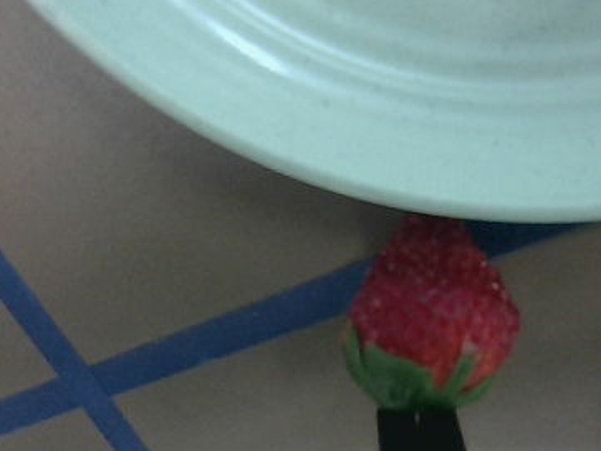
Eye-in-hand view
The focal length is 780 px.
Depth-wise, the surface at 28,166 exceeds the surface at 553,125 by 6 cm.
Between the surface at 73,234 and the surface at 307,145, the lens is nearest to the surface at 307,145.
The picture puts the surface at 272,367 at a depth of 18 cm.
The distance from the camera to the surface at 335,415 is 18 cm.
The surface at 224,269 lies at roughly 17 cm from the camera.
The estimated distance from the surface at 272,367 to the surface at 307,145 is 7 cm.
